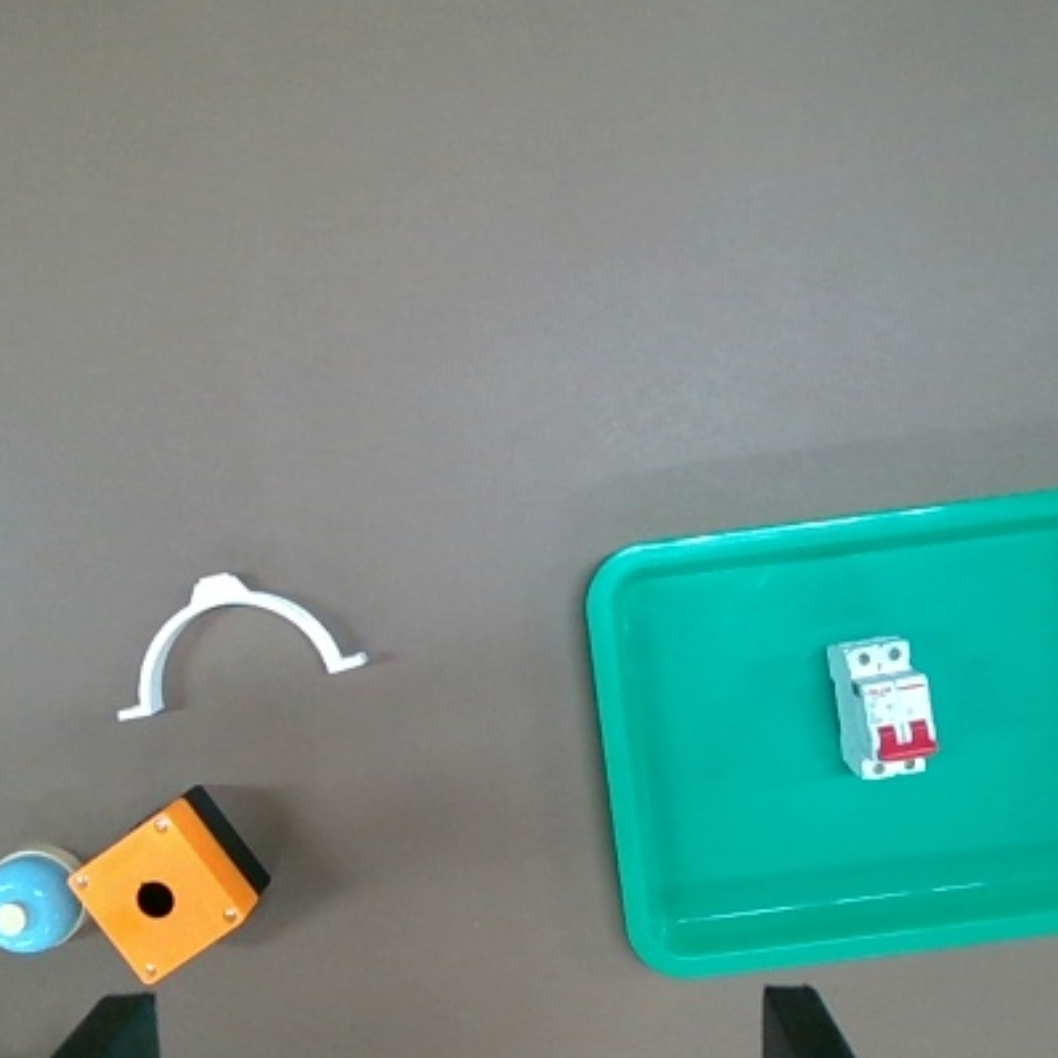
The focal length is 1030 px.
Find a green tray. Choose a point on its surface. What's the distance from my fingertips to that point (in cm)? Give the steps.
Where the fingertips would meet: at (461, 1008), depth ~ 16.4 cm
Green tray: at (762, 857), depth ~ 63.5 cm
Forward = object depth - fingertip depth = 63.5 - 16.4 = 47.1 cm
Right of the fingertips ~ 15.5 cm
Down from the fingertips ~ 7.8 cm
Total distance = sqrt(forward**2 + right**2 + down**2) = sqrt(47.1**2 + 15.5**2 + 7.8**2) = 50.2 cm
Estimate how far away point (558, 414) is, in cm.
60.5
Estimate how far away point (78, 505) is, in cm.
61.4
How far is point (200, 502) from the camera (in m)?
0.613
